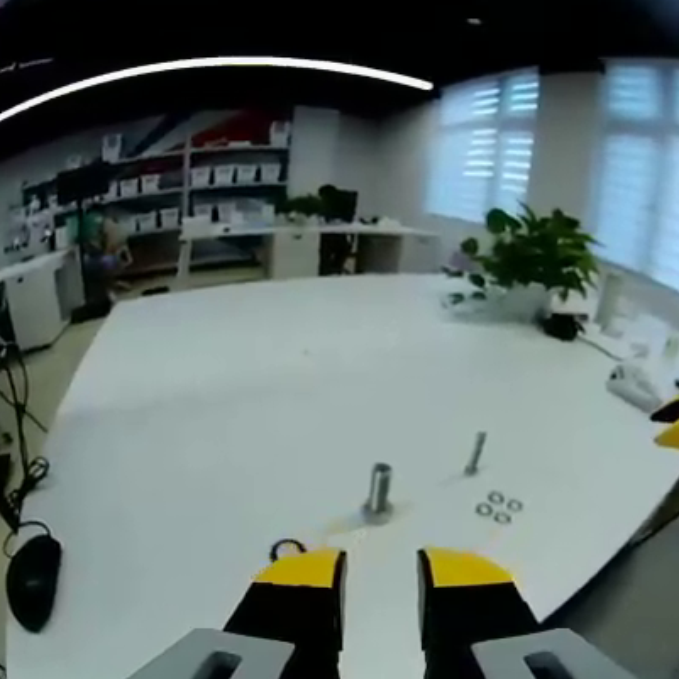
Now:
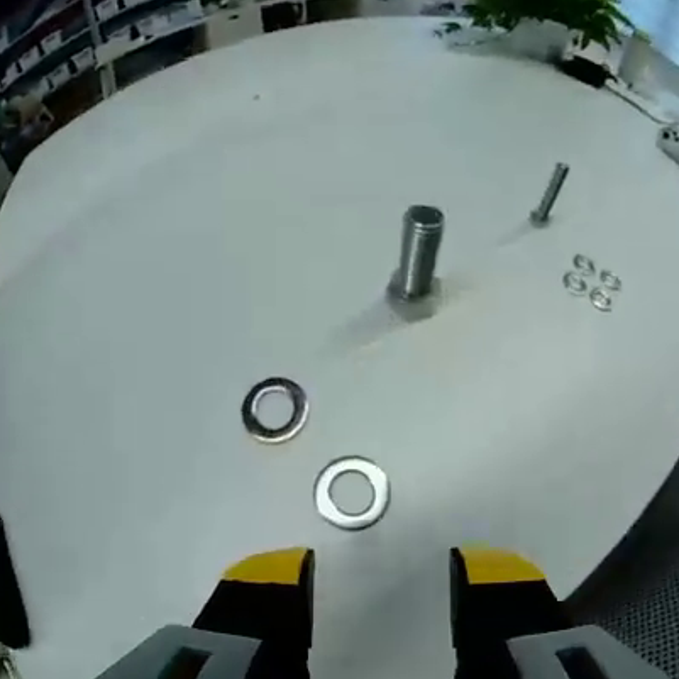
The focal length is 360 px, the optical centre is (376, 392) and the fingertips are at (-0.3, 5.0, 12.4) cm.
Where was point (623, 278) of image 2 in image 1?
[525, 503]
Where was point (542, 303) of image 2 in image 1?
[459, 521]
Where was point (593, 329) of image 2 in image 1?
[491, 536]
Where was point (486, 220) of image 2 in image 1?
[433, 470]
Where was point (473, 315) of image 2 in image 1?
[413, 525]
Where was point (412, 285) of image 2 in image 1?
[375, 505]
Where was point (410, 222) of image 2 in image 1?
[375, 471]
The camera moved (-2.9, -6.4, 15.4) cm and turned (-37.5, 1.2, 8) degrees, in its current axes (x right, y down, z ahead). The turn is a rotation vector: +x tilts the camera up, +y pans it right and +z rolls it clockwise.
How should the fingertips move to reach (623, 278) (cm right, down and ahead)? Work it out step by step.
In image 1: (525, 503)
Lens distortion: too large to triangulate
Estimated depth ≈ 22.9 cm
Right of the camera ≈ 19.9 cm
Down from the camera ≈ -9.2 cm
From the fingertips = (right, down, depth) − fingertips = (19.9, -9.2, 22.9) − (-0.3, 5.0, 12.4) = (20.2, -14.2, 10.5) cm
If I closed now, would that point be between the fingertips? no
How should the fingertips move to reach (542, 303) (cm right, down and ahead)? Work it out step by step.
In image 1: (459, 521)
Lens distortion: too large to triangulate
Estimated depth ≈ 21.4 cm
Right of the camera ≈ 10.9 cm
Down from the camera ≈ -5.9 cm
From the fingertips = (right, down, depth) − fingertips = (10.9, -5.9, 21.4) − (-0.3, 5.0, 12.4) = (11.2, -10.9, 9.0) cm
If I closed now, would that point be between the fingertips? no
